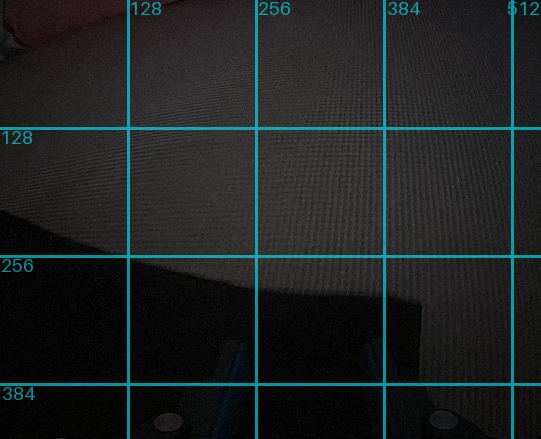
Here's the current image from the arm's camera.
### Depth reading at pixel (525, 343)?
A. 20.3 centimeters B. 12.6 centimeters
B.

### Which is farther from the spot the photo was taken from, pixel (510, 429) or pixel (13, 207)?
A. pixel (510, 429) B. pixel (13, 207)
B.

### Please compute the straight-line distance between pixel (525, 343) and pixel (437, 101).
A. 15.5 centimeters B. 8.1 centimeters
A.

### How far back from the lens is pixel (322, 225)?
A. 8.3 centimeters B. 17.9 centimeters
B.

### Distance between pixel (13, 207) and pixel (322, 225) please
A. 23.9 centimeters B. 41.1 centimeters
A.

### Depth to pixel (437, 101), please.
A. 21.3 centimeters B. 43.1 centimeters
A.

